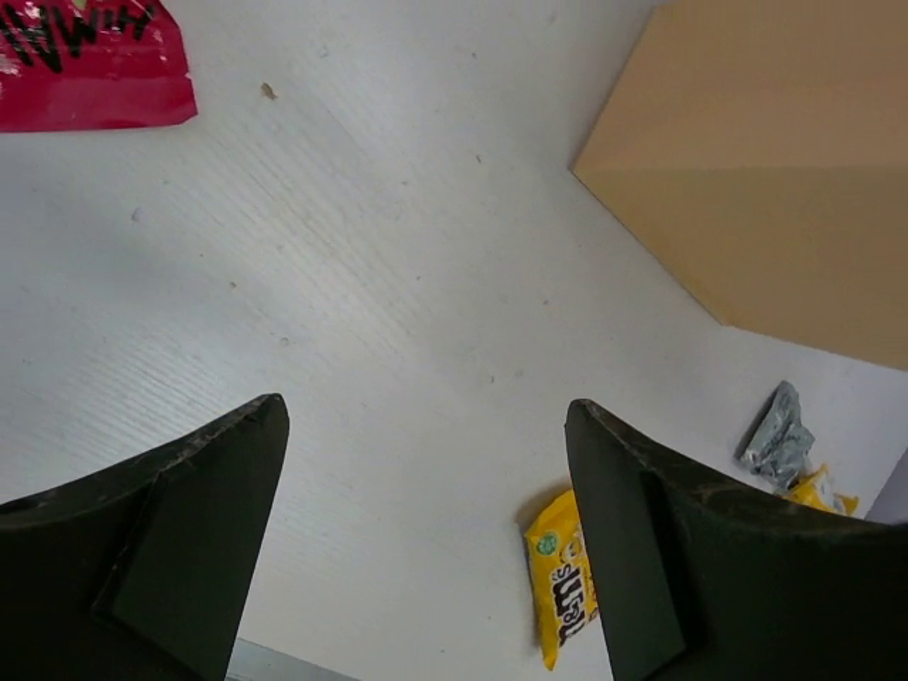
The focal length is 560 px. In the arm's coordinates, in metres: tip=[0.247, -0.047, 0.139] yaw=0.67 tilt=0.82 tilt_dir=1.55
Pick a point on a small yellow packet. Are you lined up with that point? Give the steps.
Small yellow packet: at (559, 563)
Going straight down, the gripper lands at: (278, 318)
Gap right in the picture ≈ 0.166 m
Gap up in the picture ≈ -0.185 m
Picture right, in the arm's axes = (cos(yaw), sin(yaw)) = (cos(0.67), sin(0.67)) = (0.784, 0.621)
Picture up, in the arm's axes = (-sin(yaw), cos(yaw)) = (-0.621, 0.784)
Move = gap right · picture right + gap up · picture up = 0.166 · (0.784, 0.621) + (-0.185) · (-0.621, 0.784) = (0.245, -0.042) m
Target = tip + move = (0.247, -0.047) + (0.245, -0.042) = (0.492, -0.089) m
Distance to move = √(0.245² + (-0.042)²) = 0.249 m
Lined up (within 0.02 m)? 0.249 ≥ 0.02, so no
